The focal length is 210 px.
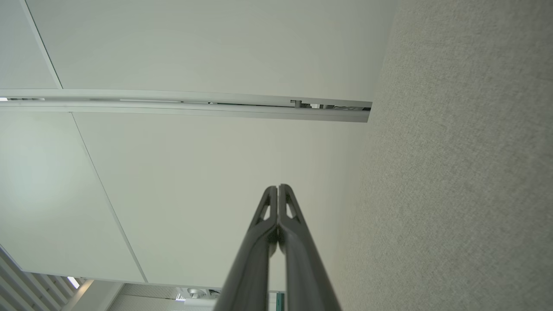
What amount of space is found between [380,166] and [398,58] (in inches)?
5.97

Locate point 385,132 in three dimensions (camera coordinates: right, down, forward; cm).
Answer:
(15.7, -3.2, 30.7)

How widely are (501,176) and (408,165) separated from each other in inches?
4.15

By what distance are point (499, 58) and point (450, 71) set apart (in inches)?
1.83

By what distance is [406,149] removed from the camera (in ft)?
0.80

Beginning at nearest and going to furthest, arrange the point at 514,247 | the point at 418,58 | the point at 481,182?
the point at 514,247 → the point at 481,182 → the point at 418,58

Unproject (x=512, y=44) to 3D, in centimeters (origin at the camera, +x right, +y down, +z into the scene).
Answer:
(15.4, -7.2, 13.0)

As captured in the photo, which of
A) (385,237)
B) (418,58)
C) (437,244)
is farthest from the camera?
(385,237)

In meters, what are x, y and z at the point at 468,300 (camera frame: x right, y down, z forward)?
(0.141, 0.106, 0.149)

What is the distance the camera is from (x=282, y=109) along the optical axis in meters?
0.61

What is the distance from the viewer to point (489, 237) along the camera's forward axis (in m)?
0.14

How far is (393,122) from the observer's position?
28.3cm

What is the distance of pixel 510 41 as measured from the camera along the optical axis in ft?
0.43

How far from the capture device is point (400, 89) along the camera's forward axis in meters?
0.27

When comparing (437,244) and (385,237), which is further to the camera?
(385,237)

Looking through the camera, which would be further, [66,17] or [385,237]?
[66,17]

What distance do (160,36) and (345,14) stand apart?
453mm

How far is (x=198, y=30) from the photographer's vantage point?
0.52 meters

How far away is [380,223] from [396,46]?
0.25 metres

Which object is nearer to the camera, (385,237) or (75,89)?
(385,237)

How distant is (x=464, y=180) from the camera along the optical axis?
6.32 inches

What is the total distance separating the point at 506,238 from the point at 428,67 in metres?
0.17

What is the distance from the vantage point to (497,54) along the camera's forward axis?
140 millimetres
